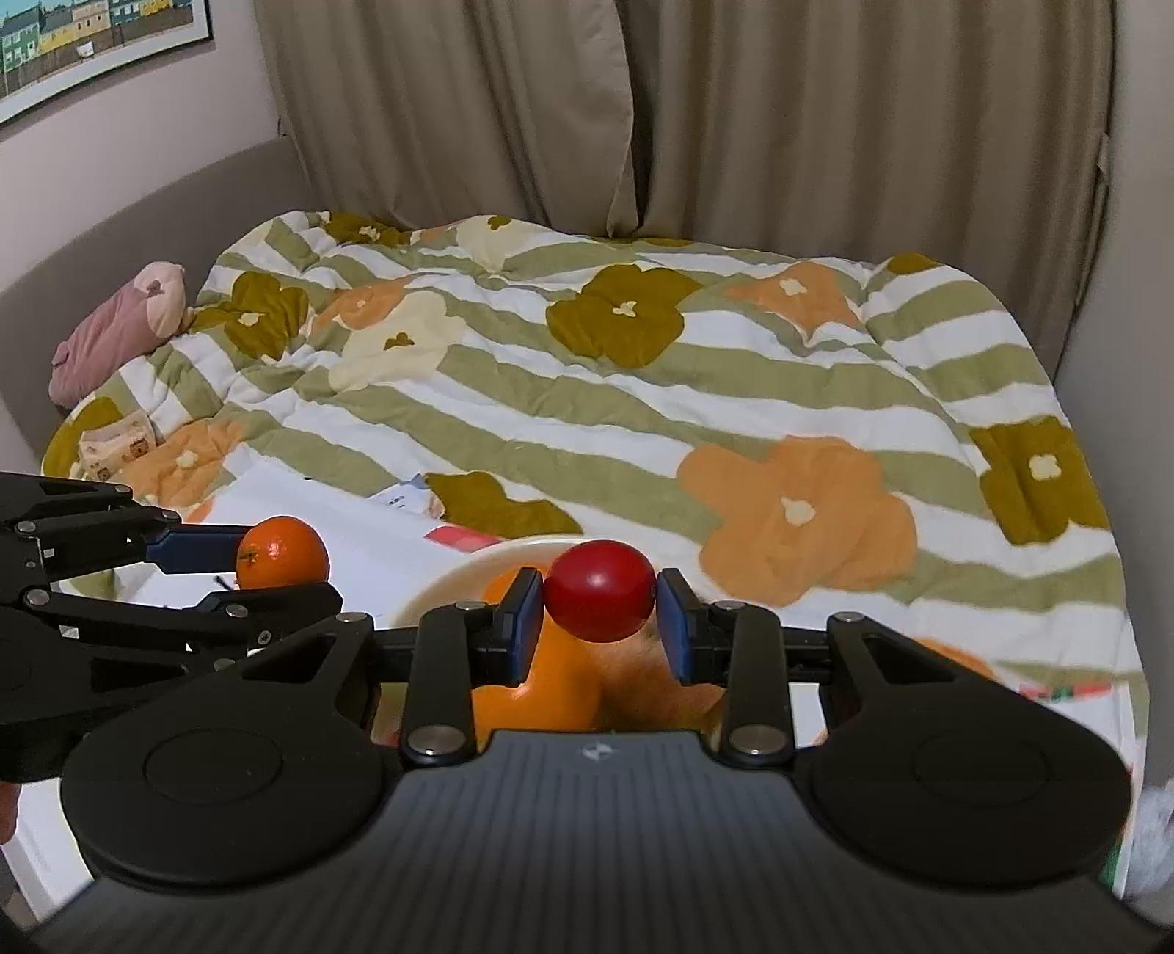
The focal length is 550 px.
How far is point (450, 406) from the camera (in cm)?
78.8
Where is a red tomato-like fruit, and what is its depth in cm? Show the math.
Location: (599, 588)
Edges: (599, 540), (599, 643)
Size in pixels = 643 − 540 = 103 px
Actual size ≈ 2.7 cm
Distance from the camera = focal length × actual size ÷ size in pixels = 550 × 2.7 ÷ 103 = 14.4 cm
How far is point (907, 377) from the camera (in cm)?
67.1
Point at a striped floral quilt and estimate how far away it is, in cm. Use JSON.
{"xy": [661, 382], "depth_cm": 77.3}
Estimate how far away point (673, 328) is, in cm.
80.3
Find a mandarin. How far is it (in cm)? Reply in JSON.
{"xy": [282, 550], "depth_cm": 16.2}
